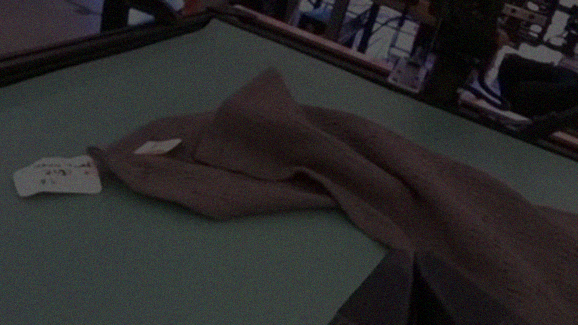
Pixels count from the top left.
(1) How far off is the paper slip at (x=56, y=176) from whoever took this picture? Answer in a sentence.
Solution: It's roughly 37.6 cm from the lens.
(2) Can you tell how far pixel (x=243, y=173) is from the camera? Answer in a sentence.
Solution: It's 42.3 cm away.
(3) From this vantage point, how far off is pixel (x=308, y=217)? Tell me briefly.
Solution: About 40.7 cm from the camera.
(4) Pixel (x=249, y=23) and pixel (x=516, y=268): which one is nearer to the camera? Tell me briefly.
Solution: Pixel (x=516, y=268), it seems.
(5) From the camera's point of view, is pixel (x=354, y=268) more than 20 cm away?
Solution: yes
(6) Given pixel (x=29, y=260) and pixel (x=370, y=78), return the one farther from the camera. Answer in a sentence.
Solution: Pixel (x=370, y=78) is further away.
